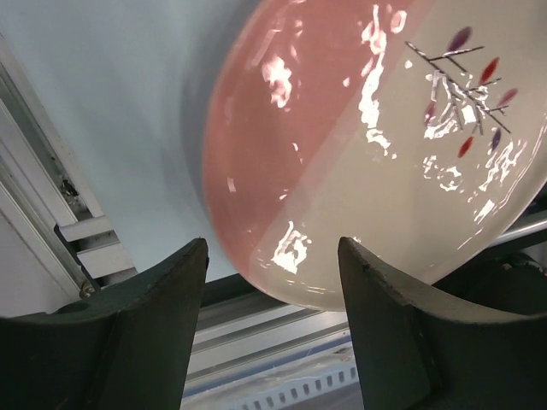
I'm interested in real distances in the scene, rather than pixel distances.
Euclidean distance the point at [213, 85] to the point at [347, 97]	2.4 in
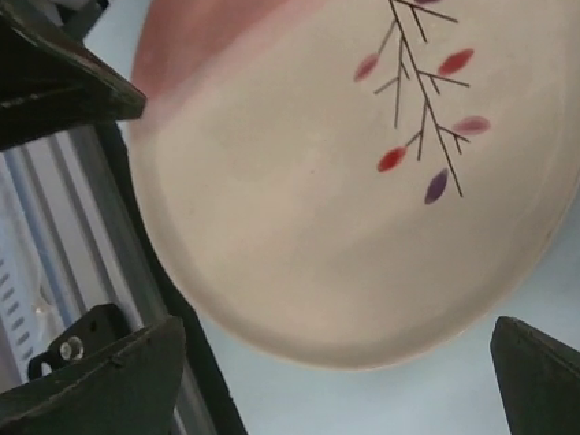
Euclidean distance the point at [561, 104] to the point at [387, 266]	3.2 in
